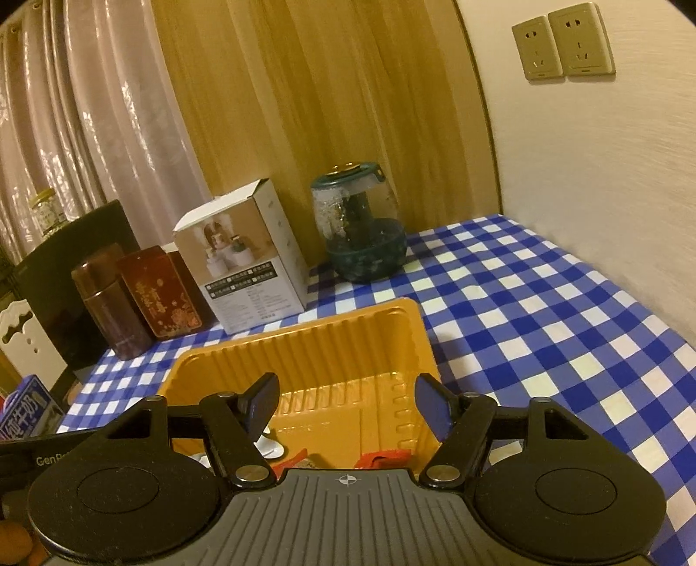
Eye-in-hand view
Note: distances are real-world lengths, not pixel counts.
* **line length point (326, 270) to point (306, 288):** 7 centimetres
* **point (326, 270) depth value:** 56 centimetres
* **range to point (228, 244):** 41 centimetres
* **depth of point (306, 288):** 51 centimetres
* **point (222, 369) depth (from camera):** 34 centimetres
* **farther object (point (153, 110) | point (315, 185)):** point (153, 110)
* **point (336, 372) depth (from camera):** 32 centimetres
